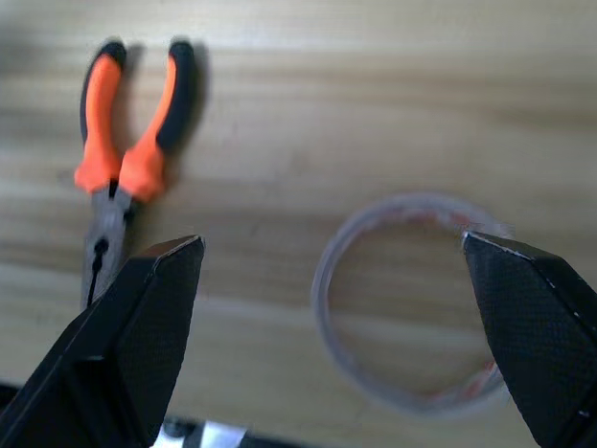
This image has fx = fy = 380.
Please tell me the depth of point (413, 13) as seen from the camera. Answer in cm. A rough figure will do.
21 centimeters
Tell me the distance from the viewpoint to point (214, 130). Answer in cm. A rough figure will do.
20 centimeters
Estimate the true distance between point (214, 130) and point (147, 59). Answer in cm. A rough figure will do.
7 centimeters
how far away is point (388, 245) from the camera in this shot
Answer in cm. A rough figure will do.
18 centimeters
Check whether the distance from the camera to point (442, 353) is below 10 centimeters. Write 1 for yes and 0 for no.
0
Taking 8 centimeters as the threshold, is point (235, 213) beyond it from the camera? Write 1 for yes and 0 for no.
1
